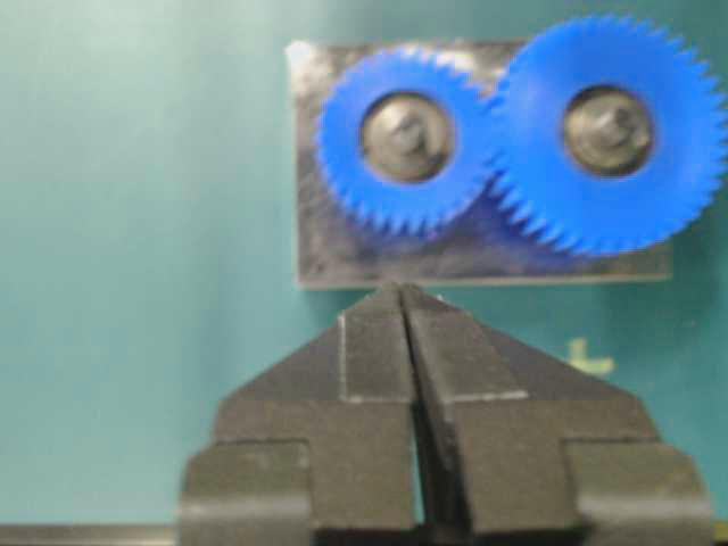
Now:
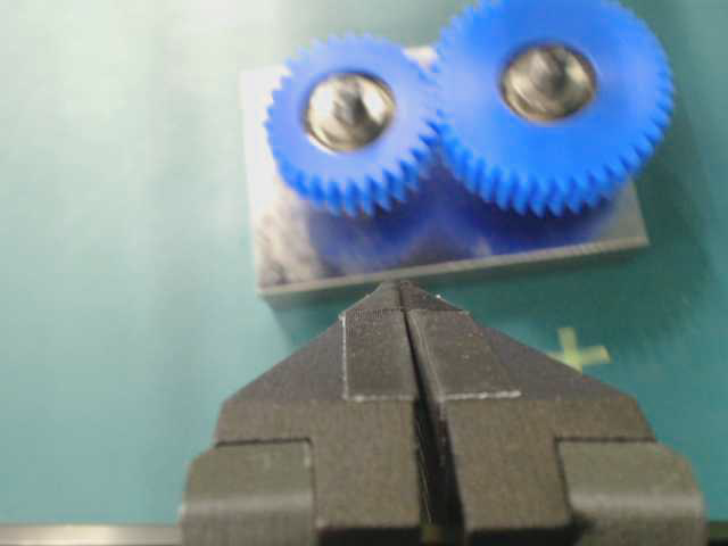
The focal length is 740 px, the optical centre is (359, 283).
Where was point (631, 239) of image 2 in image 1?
[655, 275]
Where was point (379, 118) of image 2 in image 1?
[437, 152]
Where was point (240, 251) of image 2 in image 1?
[277, 229]
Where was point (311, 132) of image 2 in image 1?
[365, 155]
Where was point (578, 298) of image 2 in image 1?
[594, 314]
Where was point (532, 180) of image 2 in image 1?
[578, 238]
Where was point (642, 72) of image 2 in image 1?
[702, 135]
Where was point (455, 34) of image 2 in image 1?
[524, 65]
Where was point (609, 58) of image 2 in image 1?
[673, 114]
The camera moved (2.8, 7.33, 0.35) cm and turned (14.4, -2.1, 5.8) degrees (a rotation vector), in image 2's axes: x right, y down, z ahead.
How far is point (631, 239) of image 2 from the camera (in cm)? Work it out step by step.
In image 1: (655, 275)
Lens distortion: small
Corrected for the turn = (655, 275) rotated by (-14.4, 2.1, -5.8) degrees = (702, 432)
Parallax in y = 432 - 239 = 193 px
Pixels from centre = 432 - 283 = 149 px
Depth = (focal length × move down - pixels from centre × move ahead) / parallax = (740 × 7.33 - 149 × 0.35) / 193 = (5424.2 - 52.15) / 193 = 5372.05 / 193 = 27.8 cm
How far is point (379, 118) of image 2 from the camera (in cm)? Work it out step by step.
In image 1: (437, 152)
Lens distortion: small
Corrected for the turn = (437, 152) rotated by (-14.4, 2.1, -5.8) degrees = (459, 330)
Parallax in y = 330 - 118 = 212 px
Pixels from centre = 330 - 283 = 47 px
Depth = (focal length × move down - pixels from centre × move ahead) / parallax = (740 × 7.33 - 47 × 0.35) / 212 = (5424.2 - 16.45) / 212 = 5407.75 / 212 = 25.5 cm
